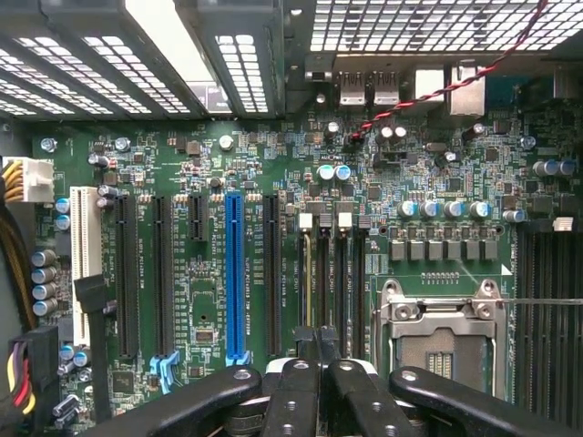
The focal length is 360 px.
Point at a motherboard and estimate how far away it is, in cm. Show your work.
Pixel: (231, 234)
Endpoints: (34, 278), (517, 252)
Size in the image = √((517 - 34)² + (278 - 252)²) = 484 px
Real size ≈ 27.2 cm
Distance = focal length · real size / size in the image = 360 · 27.2 / 484 = 20.2 cm
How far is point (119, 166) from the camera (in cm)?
20.2
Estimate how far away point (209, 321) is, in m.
0.20
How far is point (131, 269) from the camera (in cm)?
19.9
